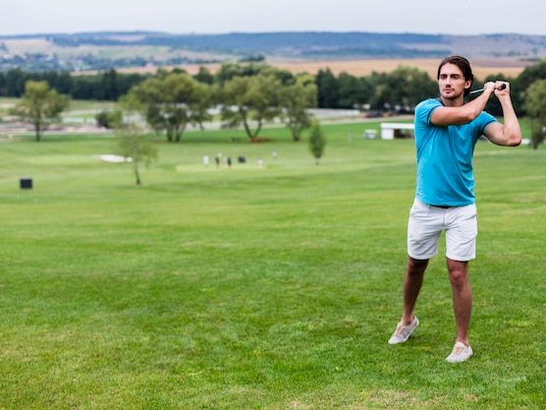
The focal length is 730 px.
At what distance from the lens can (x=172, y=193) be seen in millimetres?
44563

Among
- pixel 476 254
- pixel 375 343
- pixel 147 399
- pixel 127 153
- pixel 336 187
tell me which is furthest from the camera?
pixel 127 153

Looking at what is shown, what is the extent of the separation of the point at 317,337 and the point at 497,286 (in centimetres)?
309

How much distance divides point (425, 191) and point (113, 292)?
565 centimetres

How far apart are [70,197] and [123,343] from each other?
3603 centimetres

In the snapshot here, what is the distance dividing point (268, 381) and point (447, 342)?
199 cm

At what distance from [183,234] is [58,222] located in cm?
886

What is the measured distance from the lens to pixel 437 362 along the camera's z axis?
22.0 ft

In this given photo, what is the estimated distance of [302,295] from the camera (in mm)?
9831

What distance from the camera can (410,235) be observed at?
7.09m

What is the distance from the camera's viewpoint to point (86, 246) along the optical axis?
17.2 meters

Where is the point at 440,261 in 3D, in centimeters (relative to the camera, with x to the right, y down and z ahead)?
(268, 90, 1172)

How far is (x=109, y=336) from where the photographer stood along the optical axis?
8.20 m

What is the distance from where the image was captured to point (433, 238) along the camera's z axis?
23.1ft

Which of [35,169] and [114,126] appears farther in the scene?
[35,169]

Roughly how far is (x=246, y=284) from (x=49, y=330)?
3.14m

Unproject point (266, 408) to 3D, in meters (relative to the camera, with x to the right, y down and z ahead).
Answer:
(-0.05, 1.61, 5.81)

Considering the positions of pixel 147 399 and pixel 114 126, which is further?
pixel 114 126

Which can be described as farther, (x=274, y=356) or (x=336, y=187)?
(x=336, y=187)

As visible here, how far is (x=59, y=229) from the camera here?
2255cm

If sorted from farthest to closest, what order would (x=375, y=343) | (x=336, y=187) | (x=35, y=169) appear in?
(x=35, y=169), (x=336, y=187), (x=375, y=343)

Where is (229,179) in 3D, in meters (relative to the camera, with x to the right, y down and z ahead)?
(-3.06, -1.79, 51.58)

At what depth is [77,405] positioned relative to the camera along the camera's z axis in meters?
6.12
